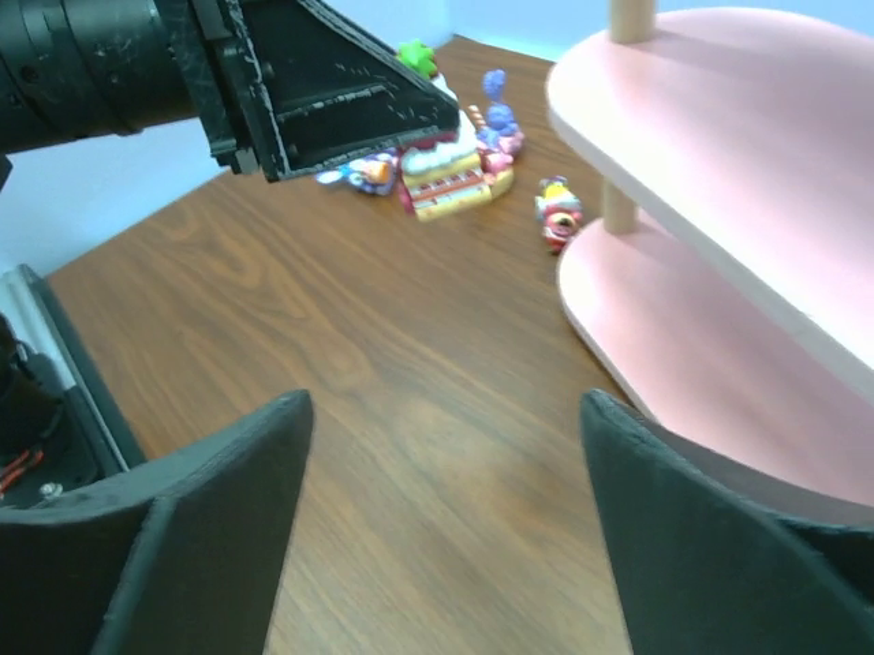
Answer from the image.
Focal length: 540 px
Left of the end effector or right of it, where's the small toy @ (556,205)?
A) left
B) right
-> B
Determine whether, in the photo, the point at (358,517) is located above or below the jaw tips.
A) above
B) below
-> B
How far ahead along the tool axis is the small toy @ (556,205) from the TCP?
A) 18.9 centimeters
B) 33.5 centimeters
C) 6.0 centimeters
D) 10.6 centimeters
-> B
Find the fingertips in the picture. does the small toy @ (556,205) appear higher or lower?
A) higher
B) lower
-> A
